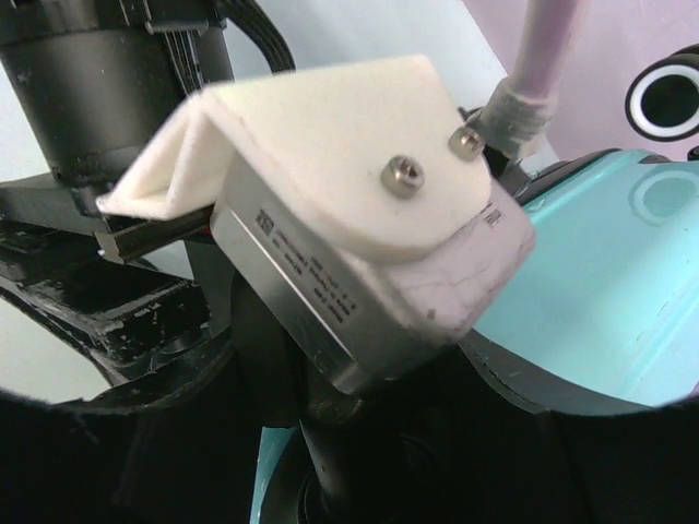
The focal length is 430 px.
Distance of the teal shell near (x=590, y=317) from camera < 30 centimeters? Write 1 for yes and 0 for no.

1

How far does the camera sit from the surface at (x=592, y=205)? Roughly is fine.

26 centimeters

In three-dimensional space, how far apart are the teal shell near (x=590, y=317) and the surface at (x=413, y=126)? Roughly is fine.

15 centimeters

How far apart, point to point, are the surface at (x=590, y=241) and the surface at (x=651, y=255)? Roughly is fine.

3 centimeters

Tell me whether the surface at (x=651, y=255) is closer to the camera than the surface at (x=571, y=406). Write 1 for yes and 0 for no.

0

quick q: the surface at (x=413, y=126) farther from cam than the surface at (x=590, y=241)? Write 1 for yes and 0 for no.

0

In terms of depth, which comes first from the camera: the surface at (x=416, y=50) or the surface at (x=164, y=412)?

the surface at (x=164, y=412)

